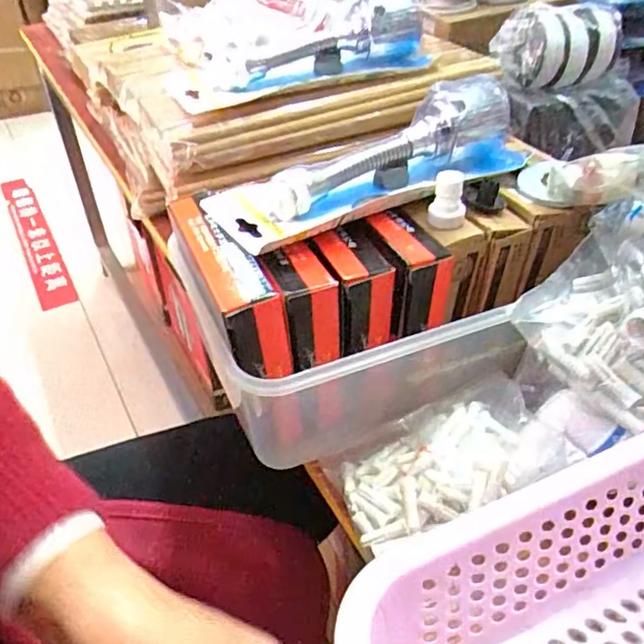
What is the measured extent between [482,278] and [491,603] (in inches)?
7.85

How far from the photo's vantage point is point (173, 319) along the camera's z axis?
1.168 meters

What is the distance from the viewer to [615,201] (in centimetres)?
33.9

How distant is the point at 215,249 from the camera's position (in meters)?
0.349

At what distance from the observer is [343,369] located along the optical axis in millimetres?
317

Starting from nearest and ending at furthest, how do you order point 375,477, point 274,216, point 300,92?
point 375,477 → point 274,216 → point 300,92

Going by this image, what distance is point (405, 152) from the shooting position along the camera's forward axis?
40.4 cm

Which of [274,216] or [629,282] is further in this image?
[274,216]

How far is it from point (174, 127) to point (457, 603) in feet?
1.177

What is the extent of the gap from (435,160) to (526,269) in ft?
0.312

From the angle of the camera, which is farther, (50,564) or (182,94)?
(182,94)

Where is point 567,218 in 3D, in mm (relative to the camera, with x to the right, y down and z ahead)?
(156, -66, 395)

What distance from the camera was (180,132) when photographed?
43.4cm

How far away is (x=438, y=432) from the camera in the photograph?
0.348 metres

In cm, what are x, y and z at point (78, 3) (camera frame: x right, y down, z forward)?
(-39.4, -51.4, 99.9)

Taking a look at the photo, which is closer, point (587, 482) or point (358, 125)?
point (587, 482)

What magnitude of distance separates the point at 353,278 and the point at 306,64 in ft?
0.827

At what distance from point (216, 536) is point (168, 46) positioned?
1.554 ft

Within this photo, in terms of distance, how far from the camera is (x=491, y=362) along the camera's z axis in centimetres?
38.1

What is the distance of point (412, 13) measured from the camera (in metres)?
0.508

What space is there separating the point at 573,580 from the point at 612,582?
0.93 inches

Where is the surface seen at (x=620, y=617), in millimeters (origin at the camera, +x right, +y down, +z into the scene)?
(149, 148, 298)

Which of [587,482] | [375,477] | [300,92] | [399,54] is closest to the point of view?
[587,482]
